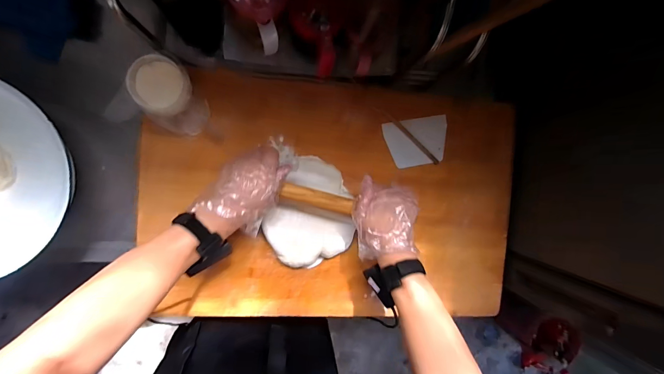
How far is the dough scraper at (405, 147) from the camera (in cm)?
58.5
